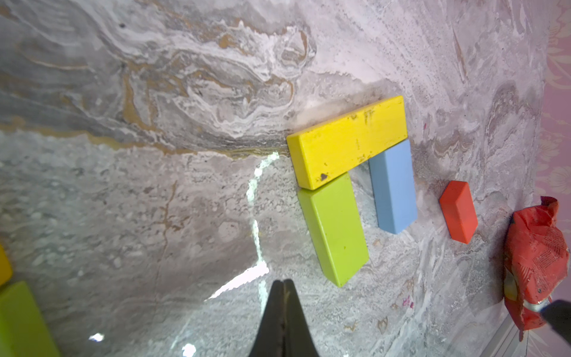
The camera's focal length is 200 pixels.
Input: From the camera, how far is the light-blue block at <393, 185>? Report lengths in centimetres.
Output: roughly 13.9 centimetres
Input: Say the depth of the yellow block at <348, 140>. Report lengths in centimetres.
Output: roughly 11.5 centimetres
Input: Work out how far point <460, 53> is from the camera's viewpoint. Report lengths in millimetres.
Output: roughly 198 millimetres
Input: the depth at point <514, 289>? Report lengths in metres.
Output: roughly 0.308 metres
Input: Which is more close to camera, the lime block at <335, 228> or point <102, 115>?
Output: point <102, 115>
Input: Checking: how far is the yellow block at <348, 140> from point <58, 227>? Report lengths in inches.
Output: roughly 5.1 inches
